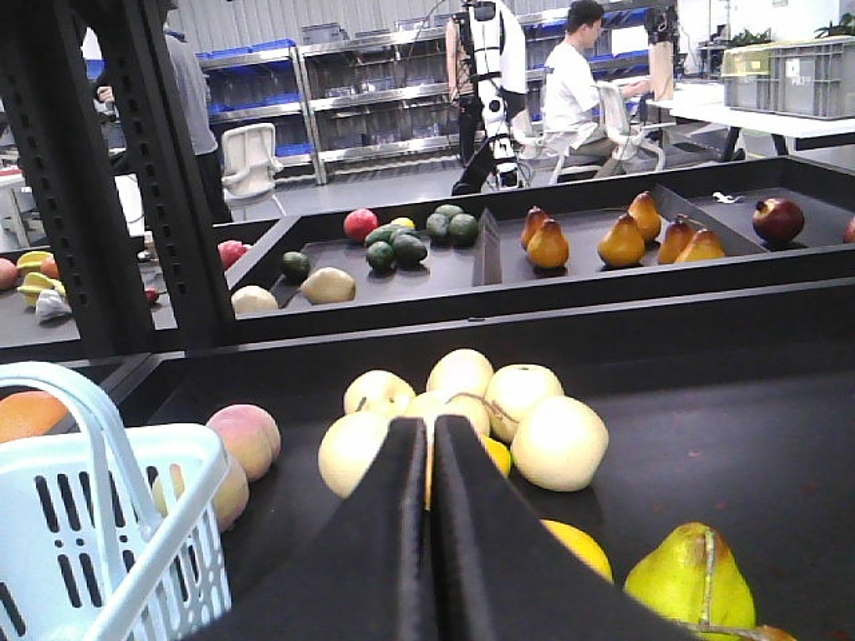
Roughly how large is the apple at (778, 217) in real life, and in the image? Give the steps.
Actual size ≈ 7.6 cm
Endpoints: (778, 198), (778, 243)
Size in pixels = 243 - 198 = 45 px
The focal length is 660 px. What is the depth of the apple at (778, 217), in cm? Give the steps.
Depth = focal length * actual size / size in pixels = 660 * 7.6 / 45 = 111.5 cm
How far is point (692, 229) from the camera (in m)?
1.008
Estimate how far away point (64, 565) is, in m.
0.489
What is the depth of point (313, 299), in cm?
107.9
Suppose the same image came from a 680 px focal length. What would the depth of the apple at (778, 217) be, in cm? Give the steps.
Depth = focal length * actual size / size in pixels = 680 * 7.6 / 45 = 114.8 cm
